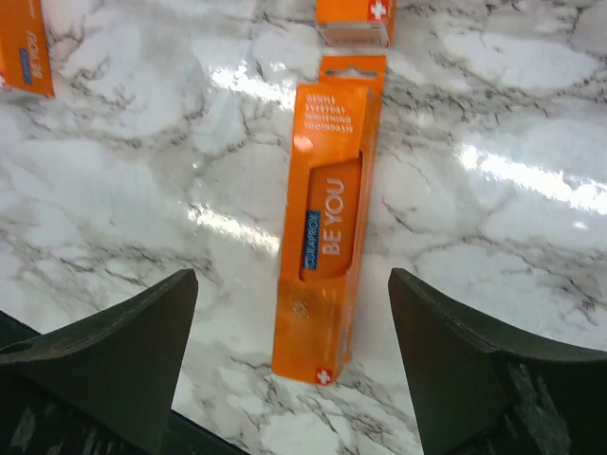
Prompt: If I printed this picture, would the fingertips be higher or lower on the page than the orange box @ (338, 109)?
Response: The fingertips are lower in the picture.

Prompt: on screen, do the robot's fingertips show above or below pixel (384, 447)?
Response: The robot's fingertips appear above pixel (384, 447) in the image.

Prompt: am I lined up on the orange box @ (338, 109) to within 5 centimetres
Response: yes

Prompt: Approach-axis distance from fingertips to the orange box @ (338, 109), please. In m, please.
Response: 0.084 metres from the fingertips.

